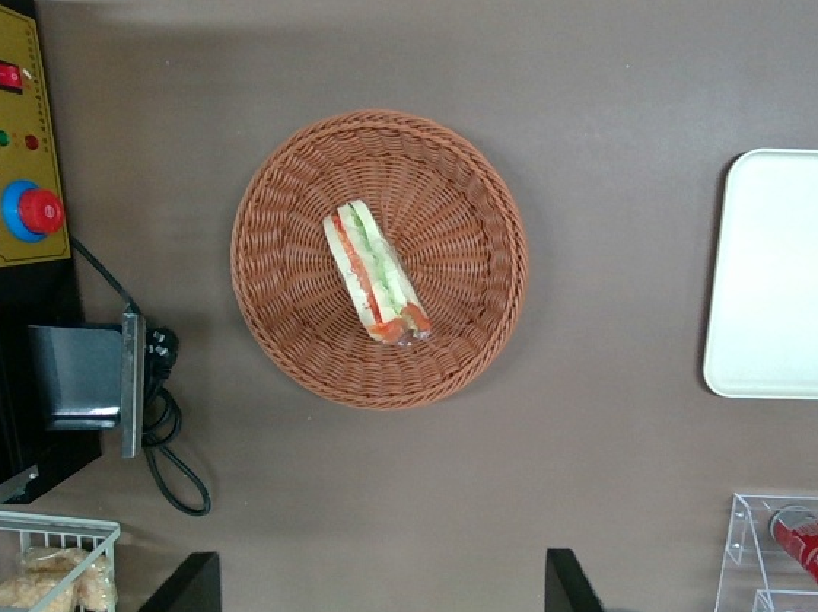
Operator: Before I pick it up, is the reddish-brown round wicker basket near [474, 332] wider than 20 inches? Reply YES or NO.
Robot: NO
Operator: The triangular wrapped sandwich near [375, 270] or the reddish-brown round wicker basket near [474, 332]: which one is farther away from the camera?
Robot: the reddish-brown round wicker basket
